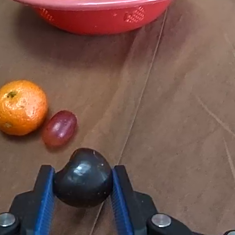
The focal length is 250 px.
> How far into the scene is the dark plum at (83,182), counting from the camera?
It's about 10.5 cm away.
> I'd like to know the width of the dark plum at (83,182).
2.7 cm wide.
